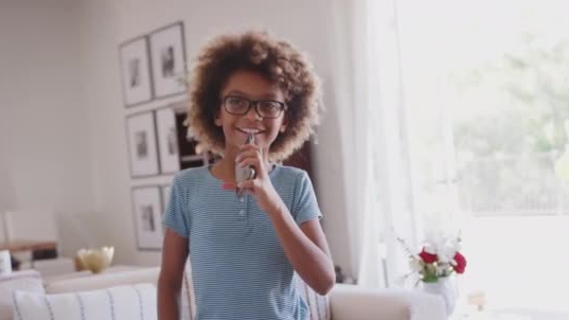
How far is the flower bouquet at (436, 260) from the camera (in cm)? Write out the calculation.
Edges: (397, 238), (465, 271)
Actual size ≈ 27.1 cm
Size in the image = √((465 − 397)² + (271 − 238)²) = 76 px
Focal length ≈ 730 px
Depth = focal length × actual size / size in the image = 730 × 27.1 / 76 = 260.3 cm
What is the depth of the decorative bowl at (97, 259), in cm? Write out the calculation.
Edges: (76, 256), (113, 256)
Actual size ≈ 17.3 cm
Size in the image = 113 − 76 = 37 px
Depth = focal length × actual size / size in the image = 730 × 17.3 / 37 = 341.3 cm
